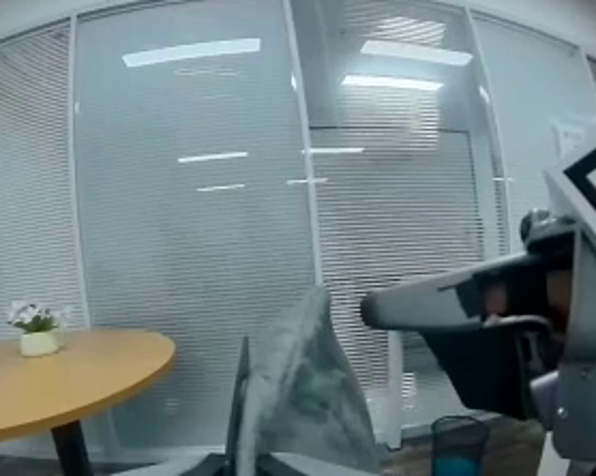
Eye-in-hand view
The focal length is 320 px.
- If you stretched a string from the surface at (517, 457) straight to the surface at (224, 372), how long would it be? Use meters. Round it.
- That's roughly 1.49 meters.
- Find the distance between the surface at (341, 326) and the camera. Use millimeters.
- I'd say 1493 millimeters.
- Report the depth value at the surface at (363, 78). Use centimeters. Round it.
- It's roughly 161 centimeters from the lens.
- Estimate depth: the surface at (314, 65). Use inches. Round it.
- About 62 inches from the camera.
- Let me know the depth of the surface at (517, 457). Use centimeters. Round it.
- Around 122 centimeters.
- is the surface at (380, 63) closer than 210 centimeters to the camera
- Yep
